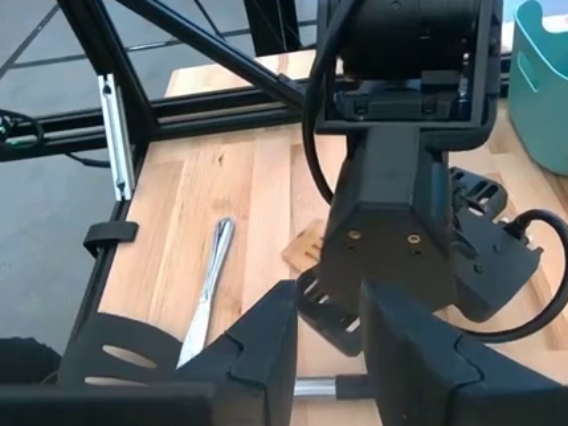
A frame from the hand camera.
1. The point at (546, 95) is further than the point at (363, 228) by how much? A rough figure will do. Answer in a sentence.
With the point at (363, 228) set to zero depth, the point at (546, 95) sits at 22 centimetres.
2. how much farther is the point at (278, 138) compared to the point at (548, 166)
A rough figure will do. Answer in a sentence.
The point at (278, 138) is more remote from the camera than the point at (548, 166) by 12 centimetres.
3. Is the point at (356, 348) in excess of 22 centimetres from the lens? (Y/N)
Y
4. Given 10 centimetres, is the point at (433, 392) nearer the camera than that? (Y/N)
Y
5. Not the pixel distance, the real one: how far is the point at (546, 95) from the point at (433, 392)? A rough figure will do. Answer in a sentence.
The straight-line distance between the point at (546, 95) and the point at (433, 392) is 43 centimetres.
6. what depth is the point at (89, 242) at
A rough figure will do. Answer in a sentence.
The depth of the point at (89, 242) is 49 centimetres.
